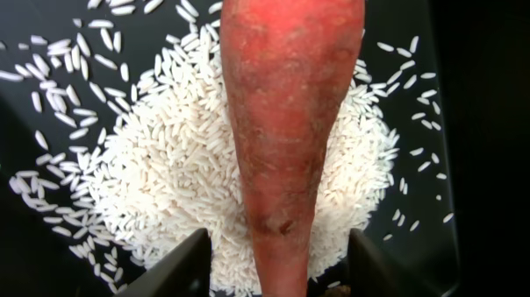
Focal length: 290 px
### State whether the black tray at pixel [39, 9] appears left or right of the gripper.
Left.

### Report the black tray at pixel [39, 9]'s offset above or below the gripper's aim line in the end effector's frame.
7.1 cm up.

